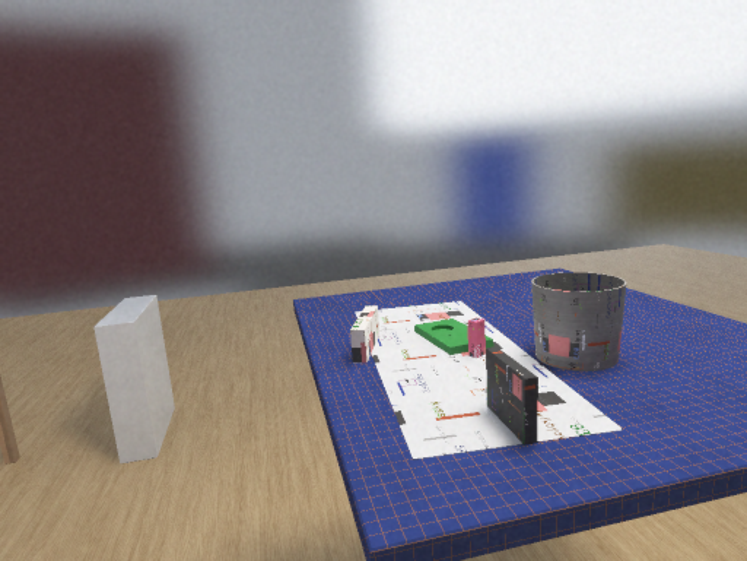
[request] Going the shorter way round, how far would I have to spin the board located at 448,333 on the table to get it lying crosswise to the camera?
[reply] 70°
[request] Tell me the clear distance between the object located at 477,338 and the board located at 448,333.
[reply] 1 cm
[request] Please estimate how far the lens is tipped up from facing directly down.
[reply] 78°
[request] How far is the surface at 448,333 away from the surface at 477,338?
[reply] 9 cm
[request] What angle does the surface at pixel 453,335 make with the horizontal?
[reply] 5°
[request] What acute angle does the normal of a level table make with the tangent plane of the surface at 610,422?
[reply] 87°
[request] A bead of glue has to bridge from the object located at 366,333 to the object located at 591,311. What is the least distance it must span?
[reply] 24 cm
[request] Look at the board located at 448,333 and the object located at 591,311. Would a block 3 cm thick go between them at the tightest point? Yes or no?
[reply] Yes
